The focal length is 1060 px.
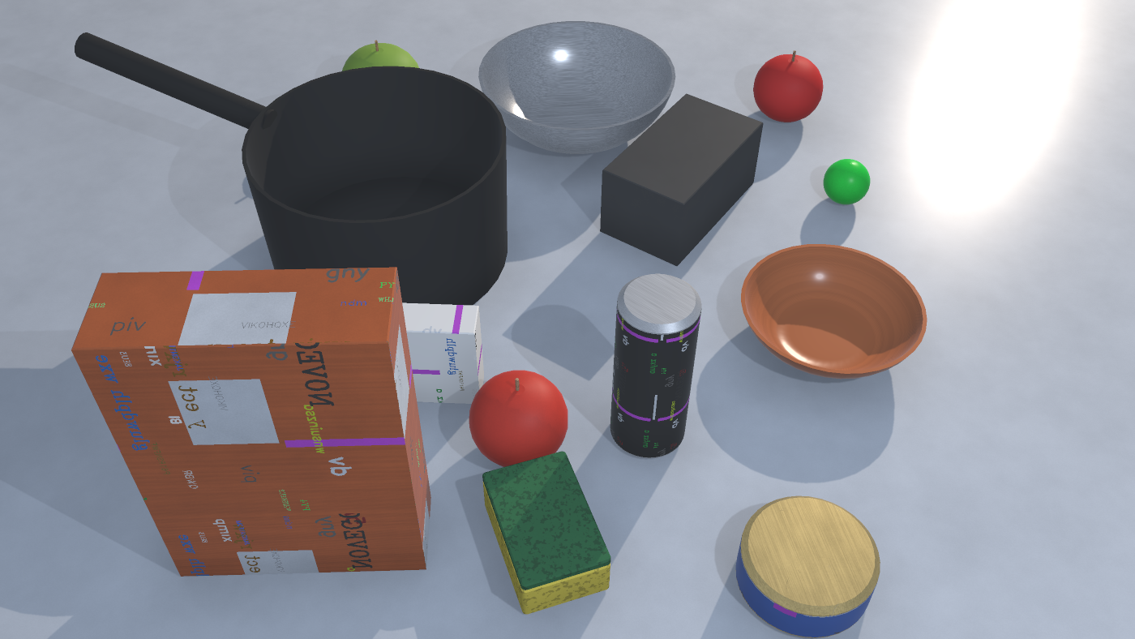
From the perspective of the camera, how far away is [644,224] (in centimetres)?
87.3

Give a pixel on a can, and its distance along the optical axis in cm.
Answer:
[807,566], 64.4 cm

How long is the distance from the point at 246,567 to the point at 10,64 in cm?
69.6

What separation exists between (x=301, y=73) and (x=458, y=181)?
25.6cm

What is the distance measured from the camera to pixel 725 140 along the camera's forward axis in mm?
892

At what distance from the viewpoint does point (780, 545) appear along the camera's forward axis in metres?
0.655

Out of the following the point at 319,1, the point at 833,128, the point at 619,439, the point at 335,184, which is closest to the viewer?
the point at 619,439

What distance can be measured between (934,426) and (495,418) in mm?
319

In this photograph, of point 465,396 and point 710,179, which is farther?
point 710,179

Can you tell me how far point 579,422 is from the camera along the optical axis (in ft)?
2.512

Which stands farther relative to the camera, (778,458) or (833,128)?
(833,128)

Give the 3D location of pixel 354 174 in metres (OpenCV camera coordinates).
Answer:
(-0.189, -0.128, 0.943)

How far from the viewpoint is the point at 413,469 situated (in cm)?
62.0

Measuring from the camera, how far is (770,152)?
992mm

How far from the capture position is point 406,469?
0.603 metres

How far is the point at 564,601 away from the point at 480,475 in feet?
0.375

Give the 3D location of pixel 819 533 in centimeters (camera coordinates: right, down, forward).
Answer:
(15.6, 13.3, 66.1)

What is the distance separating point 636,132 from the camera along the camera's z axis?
3.105ft
